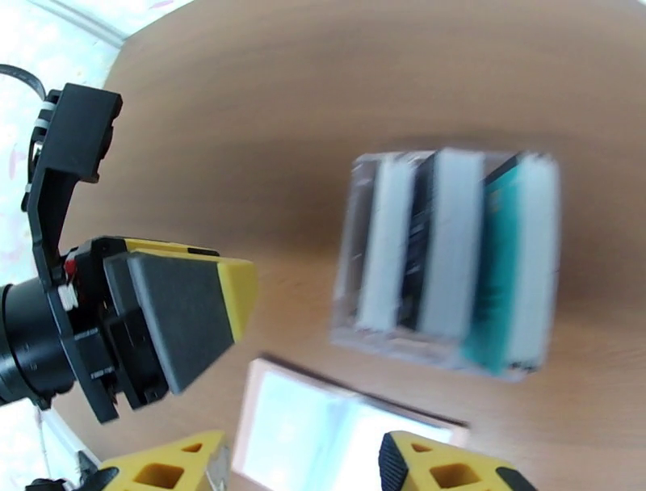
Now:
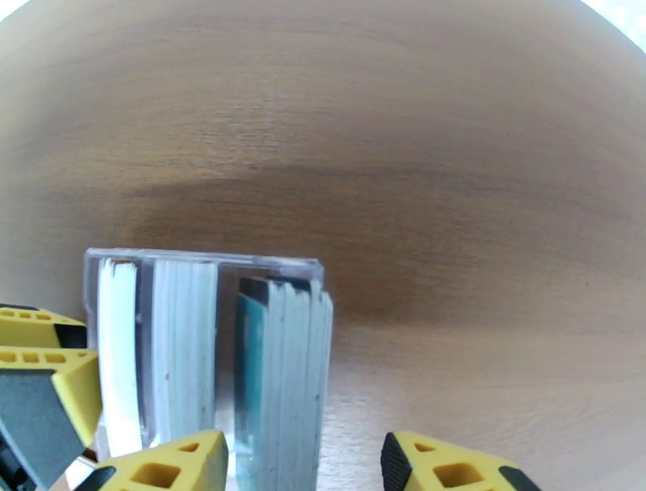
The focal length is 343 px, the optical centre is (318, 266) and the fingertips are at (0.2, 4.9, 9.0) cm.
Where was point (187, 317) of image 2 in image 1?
[465, 184]
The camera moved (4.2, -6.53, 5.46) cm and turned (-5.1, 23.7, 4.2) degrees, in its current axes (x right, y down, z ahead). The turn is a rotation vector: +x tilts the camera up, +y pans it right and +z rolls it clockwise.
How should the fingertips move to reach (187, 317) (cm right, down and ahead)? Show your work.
Same point in image 1: (465, 184)
Lens distortion: too large to triangulate
Estimated depth ≈ 9.9 cm
Right of the camera ≈ -4.0 cm
Down from the camera ≈ 1.6 cm
From the fingertips = (right, down, depth) - fingertips = (-4.0, 1.6, 9.9) - (0.2, 4.9, 9.0) = (-4.2, -3.3, 0.9) cm
Between the fingers? no
